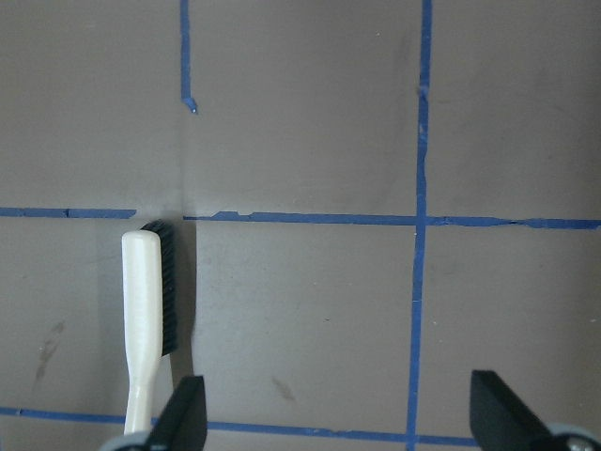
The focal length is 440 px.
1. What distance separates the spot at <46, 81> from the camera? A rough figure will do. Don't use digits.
Forty-six centimetres
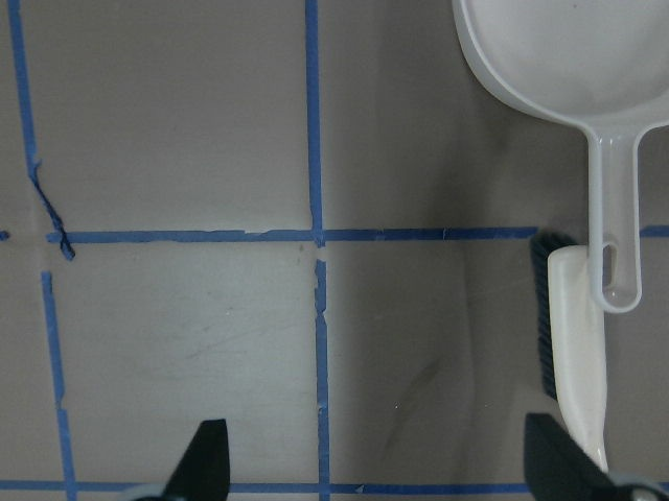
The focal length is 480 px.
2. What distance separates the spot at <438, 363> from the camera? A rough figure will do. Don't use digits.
Forty-three centimetres
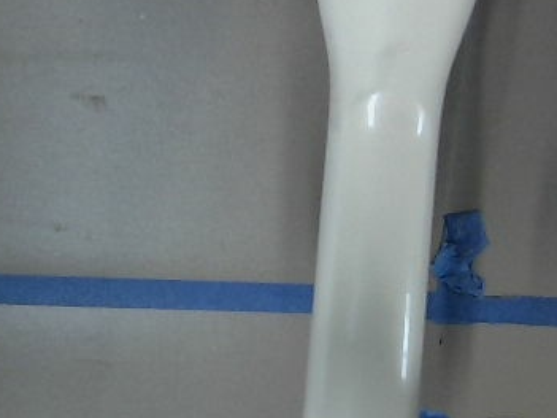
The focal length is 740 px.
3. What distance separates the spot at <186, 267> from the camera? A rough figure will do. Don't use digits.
Twenty-three centimetres
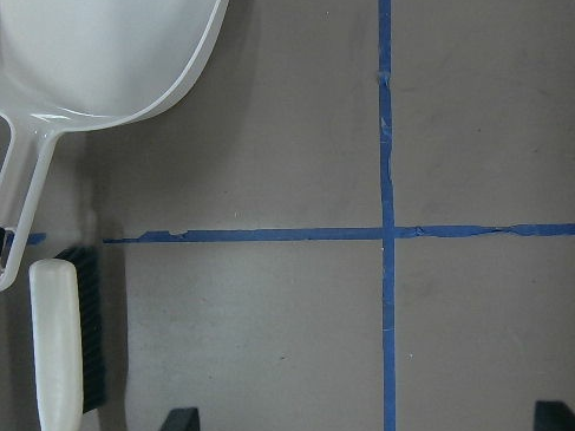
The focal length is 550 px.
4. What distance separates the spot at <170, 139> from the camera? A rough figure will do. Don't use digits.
Forty-eight centimetres
